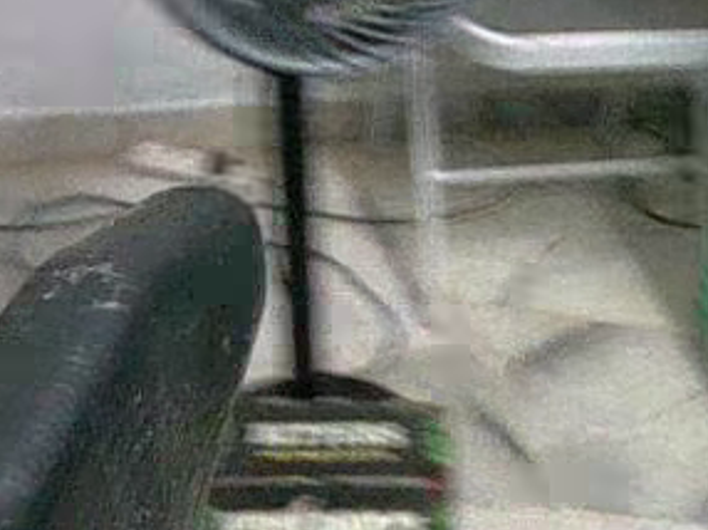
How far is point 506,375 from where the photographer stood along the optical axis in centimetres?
118.0

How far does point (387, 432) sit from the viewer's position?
924 millimetres

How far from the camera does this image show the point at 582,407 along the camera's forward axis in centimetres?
114.2

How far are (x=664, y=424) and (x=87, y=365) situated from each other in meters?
1.130

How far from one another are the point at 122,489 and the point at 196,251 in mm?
21

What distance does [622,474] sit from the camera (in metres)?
1.071

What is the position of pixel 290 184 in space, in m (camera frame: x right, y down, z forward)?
(-0.050, -0.067, 0.849)

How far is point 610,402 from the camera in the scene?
3.769 ft

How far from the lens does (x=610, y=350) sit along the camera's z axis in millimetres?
1212

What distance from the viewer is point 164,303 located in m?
0.078

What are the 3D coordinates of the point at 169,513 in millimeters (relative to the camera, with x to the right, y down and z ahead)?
(-14, 19, 83)

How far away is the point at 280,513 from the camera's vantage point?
0.879 m

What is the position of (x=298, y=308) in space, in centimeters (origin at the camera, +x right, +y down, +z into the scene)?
(-4.6, 3.8, 92.1)

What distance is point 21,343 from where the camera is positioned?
0.230ft
